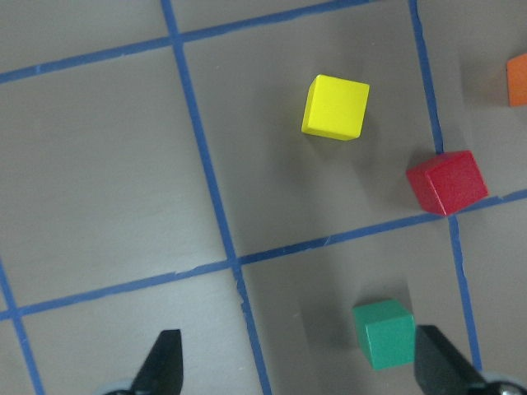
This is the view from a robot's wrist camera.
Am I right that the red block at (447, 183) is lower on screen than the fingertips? no
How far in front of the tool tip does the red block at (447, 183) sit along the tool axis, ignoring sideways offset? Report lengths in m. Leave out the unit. 0.208
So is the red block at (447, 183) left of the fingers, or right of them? right
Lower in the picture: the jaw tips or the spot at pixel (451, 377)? the spot at pixel (451, 377)
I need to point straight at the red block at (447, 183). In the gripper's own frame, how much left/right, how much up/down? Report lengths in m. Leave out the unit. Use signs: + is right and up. (0.157, 0.049)
